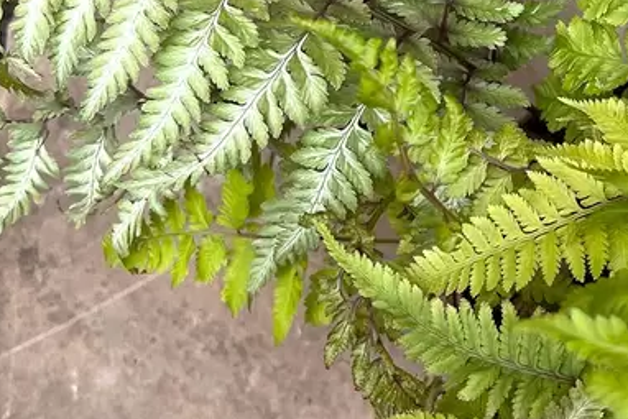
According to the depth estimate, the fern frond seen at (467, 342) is 40.9 cm from the camera.
